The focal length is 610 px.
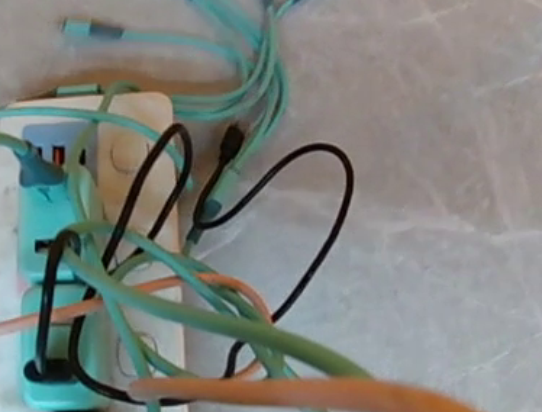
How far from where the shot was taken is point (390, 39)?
1.176 feet

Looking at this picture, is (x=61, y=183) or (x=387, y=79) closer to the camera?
(x=61, y=183)

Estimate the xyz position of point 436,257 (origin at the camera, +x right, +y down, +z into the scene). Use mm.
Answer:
(92, 27, 329)

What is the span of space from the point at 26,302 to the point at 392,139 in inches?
8.36

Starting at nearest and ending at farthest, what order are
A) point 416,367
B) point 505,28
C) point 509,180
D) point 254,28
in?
point 416,367 < point 254,28 < point 509,180 < point 505,28

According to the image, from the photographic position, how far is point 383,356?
306mm

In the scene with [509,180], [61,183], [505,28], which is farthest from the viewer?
[505,28]

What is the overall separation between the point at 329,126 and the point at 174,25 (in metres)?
0.100

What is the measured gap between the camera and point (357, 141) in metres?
0.333

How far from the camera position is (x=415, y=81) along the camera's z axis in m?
0.355

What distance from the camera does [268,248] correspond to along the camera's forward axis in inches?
11.95

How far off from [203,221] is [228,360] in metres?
0.067

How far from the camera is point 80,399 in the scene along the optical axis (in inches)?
8.03

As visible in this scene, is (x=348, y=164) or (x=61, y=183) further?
(x=348, y=164)

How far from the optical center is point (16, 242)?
242 mm

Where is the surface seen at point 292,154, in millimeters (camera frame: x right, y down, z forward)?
(11, -27, 320)

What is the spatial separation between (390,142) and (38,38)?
0.200 m

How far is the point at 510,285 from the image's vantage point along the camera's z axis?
1.112 feet

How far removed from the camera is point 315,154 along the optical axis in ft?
1.062

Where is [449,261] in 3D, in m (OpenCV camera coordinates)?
(0.101, 0.030, 0.330)

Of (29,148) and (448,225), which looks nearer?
(29,148)

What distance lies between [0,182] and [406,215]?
0.209 metres

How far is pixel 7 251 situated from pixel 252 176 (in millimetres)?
128
